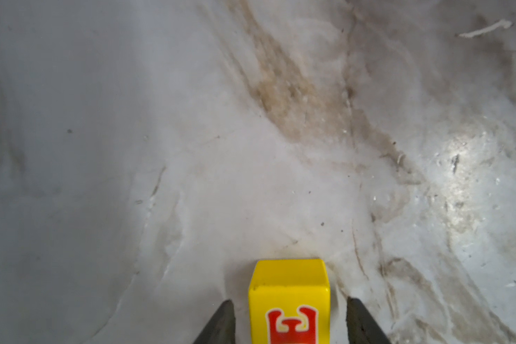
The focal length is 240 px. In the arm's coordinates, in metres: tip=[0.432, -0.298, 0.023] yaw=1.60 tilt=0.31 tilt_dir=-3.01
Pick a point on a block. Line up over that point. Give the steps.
Block: pixel (289, 288)
Spot straight below the gripper: (293, 311)
Gap right in the image: about -0.002 m
Gap up in the image: about 0.017 m
Image right, in the arm's axes = (cos(yaw), sin(yaw)) = (cos(1.60), sin(1.60)) = (-0.029, 1.000)
Image up, in the arm's axes = (-sin(yaw), cos(yaw)) = (-1.000, -0.029)
Move = gap right * image right + gap up * image up = -0.002 * (-0.029, 1.000) + 0.017 * (-1.000, -0.029) = (-0.017, -0.002) m
Target = tip + move = (0.432, -0.298) + (-0.017, -0.002) = (0.415, -0.300) m
Distance to move = sqrt((-0.017)^2 + (-0.002)^2) = 0.017 m
Lined up before the move (within 0.02 m)? 0.017 < 0.02, so yes
